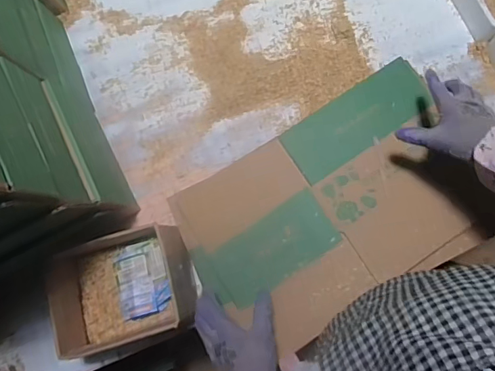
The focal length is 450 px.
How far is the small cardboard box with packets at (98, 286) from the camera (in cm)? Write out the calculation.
Edges: (48, 306), (193, 271)
True span ≈ 21.1 cm
Apparent span = sqrt((193 - 48)^2 + (306 - 271)^2) = 149 px
Distance = focal length * true span / apparent span = 450 * 21.1 / 149 = 63.7 cm
